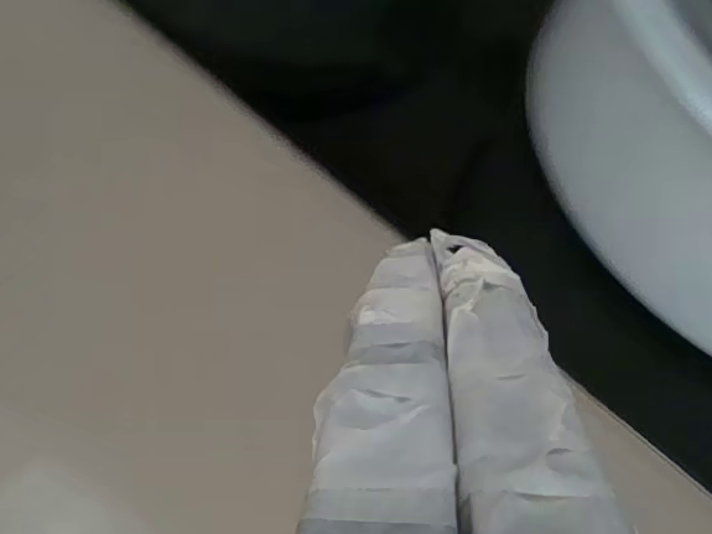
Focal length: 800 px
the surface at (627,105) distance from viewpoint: 356 millimeters
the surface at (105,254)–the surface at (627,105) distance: 242 millimeters
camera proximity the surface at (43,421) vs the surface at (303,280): the surface at (43,421)
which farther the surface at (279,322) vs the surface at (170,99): the surface at (170,99)
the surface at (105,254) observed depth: 360 millimeters
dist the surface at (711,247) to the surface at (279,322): 190 millimeters
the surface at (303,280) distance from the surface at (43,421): 126 millimeters
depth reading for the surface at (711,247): 338 millimeters
